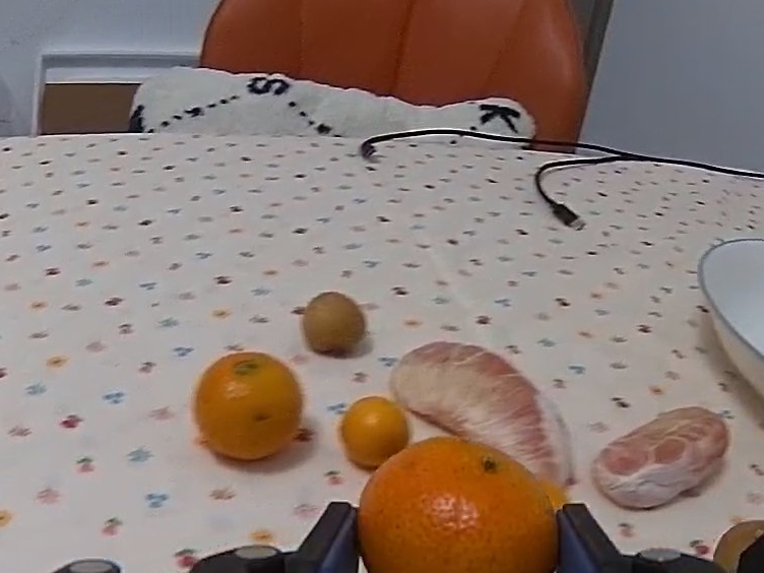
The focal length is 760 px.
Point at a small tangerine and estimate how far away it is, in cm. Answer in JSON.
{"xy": [374, 431], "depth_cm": 26.2}
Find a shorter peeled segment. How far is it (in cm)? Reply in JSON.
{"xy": [663, 456], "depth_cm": 27.5}
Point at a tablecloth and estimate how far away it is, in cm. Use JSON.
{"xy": [13, 273], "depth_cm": 33.0}
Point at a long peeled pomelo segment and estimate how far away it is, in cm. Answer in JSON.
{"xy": [486, 402], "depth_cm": 29.0}
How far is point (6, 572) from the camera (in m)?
0.194
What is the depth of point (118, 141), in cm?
49.7
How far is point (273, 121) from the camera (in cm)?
81.3
